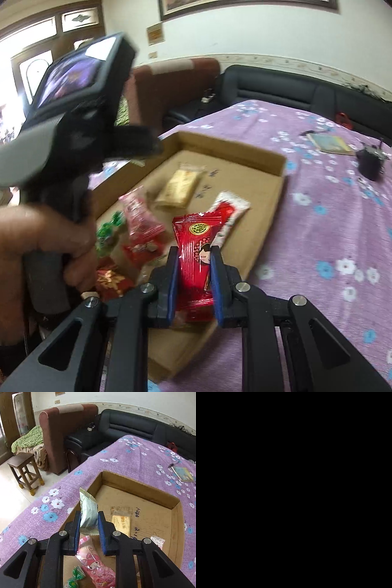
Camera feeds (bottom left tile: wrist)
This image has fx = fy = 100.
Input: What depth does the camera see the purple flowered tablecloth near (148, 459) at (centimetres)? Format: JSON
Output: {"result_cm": 33.5}
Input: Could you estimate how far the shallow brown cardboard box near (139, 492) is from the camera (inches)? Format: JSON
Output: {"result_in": 8.0}
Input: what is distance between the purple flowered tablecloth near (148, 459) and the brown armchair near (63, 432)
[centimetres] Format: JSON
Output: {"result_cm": 105.9}
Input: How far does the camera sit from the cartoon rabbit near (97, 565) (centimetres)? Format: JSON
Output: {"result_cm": 10.8}
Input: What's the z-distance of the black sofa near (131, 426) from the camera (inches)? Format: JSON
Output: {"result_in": 41.9}
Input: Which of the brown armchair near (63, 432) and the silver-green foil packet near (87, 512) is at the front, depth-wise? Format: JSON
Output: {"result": "silver-green foil packet"}
